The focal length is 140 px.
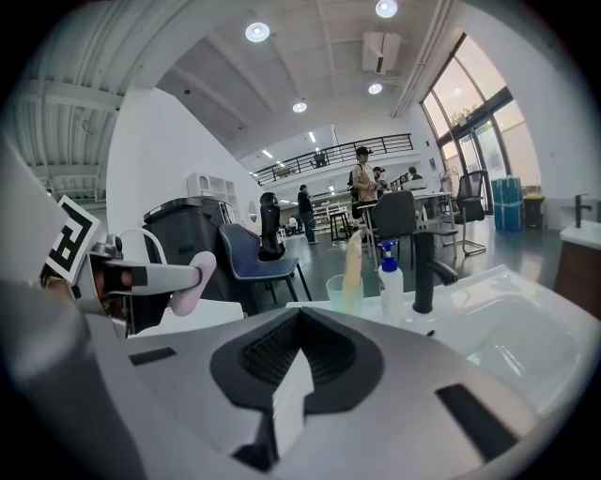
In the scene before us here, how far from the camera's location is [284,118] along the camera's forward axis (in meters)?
4.462

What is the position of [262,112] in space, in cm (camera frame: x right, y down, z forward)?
(-143.3, -486.4, 425.7)

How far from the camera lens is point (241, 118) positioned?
14.300ft

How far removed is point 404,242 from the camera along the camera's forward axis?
201.1 centimetres

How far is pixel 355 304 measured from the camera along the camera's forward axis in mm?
246

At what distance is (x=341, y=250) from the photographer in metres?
2.565

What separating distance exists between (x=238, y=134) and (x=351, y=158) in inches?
187.48

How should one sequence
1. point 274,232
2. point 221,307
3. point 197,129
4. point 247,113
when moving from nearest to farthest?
point 221,307 < point 274,232 < point 197,129 < point 247,113

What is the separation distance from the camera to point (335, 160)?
199.47 inches

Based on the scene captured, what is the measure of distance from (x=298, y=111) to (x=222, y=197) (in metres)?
4.190

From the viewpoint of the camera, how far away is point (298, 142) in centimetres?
520.0

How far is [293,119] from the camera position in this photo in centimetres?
446.4

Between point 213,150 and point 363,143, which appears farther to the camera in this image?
point 363,143

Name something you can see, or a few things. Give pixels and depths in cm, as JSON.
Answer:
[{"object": "soap", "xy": [204, 265], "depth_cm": 15.5}]

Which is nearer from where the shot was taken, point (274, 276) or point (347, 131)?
point (274, 276)

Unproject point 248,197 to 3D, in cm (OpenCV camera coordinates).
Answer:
(-131.5, -105.7, 342.0)

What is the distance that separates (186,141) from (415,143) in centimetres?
663.7

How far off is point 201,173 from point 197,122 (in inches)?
55.50
